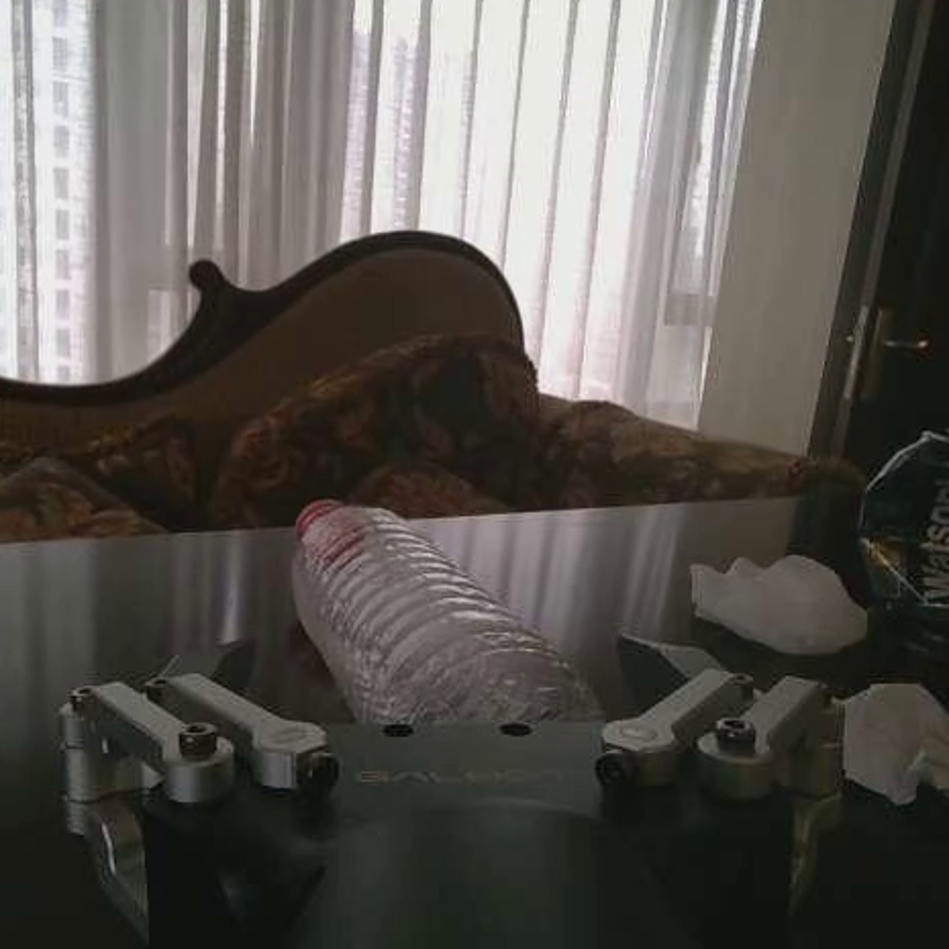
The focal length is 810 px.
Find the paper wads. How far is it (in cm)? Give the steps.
Position in the image: (784, 605)
Edges: (779, 560), (779, 654)
Apparent size = 654 - 560 = 94 px
True size ≈ 4.4 cm
Depth = focal length * true size / apparent size = 810 * 4.4 / 94 = 37.9 cm
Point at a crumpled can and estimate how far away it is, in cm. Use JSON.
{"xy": [935, 531], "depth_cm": 43.6}
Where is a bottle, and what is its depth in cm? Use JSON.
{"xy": [415, 627], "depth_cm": 24.4}
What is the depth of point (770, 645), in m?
0.379
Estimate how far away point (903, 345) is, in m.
2.039
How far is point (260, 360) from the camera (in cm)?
169.6
